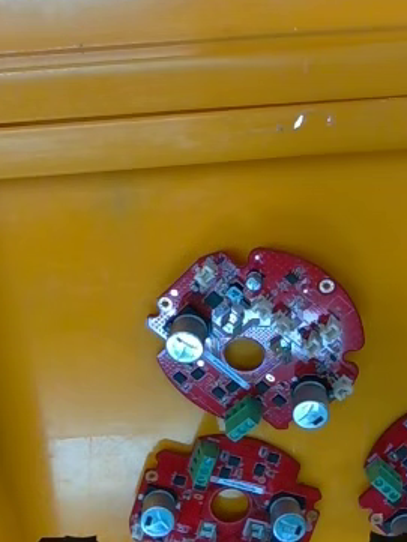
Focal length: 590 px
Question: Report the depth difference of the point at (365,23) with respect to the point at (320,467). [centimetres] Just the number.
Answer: -7.0

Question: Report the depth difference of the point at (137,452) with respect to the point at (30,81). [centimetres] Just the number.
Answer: 11.9

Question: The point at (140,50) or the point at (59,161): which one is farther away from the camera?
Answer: point at (140,50)

